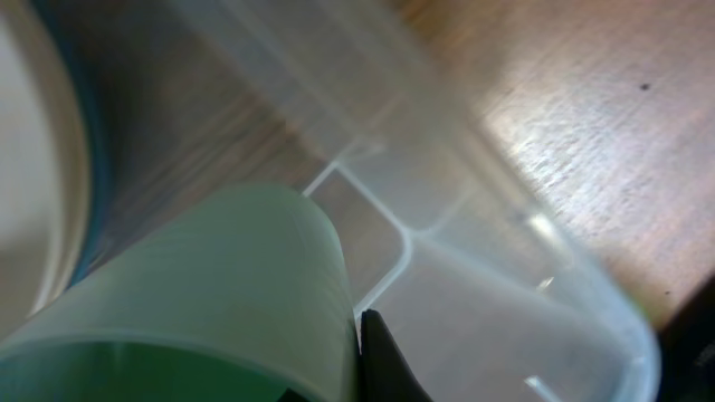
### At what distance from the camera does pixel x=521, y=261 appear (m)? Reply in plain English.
About 0.25 meters.

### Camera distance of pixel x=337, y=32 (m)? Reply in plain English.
I'd estimate 0.20 meters.

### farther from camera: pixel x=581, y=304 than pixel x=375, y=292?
yes

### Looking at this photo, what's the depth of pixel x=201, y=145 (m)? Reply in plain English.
It's about 0.19 meters away.

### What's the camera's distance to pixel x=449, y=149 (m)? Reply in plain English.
Maybe 0.22 meters.

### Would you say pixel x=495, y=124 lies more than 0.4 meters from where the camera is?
no

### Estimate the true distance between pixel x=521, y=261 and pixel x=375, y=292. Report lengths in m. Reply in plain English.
It comes to 0.10 meters.

